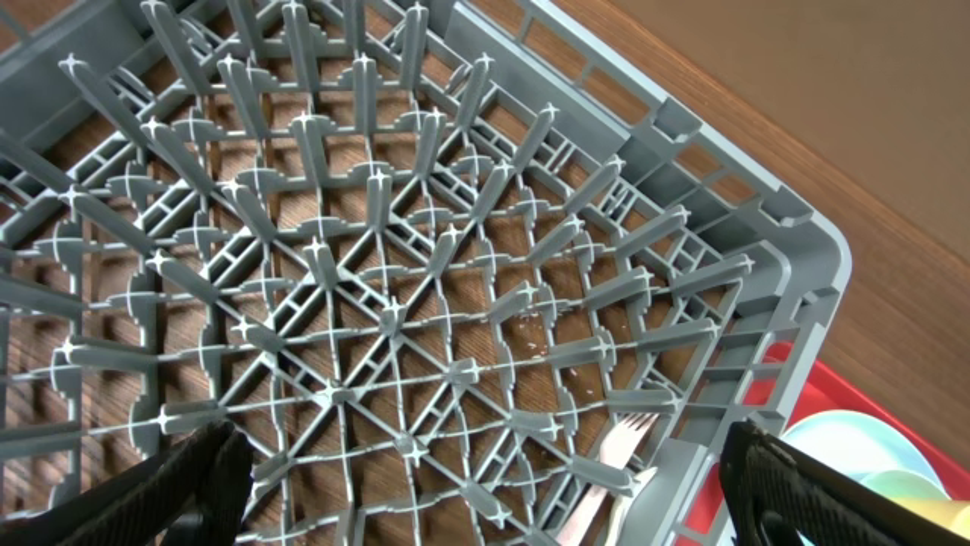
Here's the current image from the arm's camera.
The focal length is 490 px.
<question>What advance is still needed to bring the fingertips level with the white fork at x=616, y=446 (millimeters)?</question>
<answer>175 millimeters.</answer>
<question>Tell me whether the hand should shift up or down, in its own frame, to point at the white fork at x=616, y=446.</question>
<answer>Down.</answer>
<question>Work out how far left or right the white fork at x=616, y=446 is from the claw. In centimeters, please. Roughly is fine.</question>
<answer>9 centimeters right.</answer>
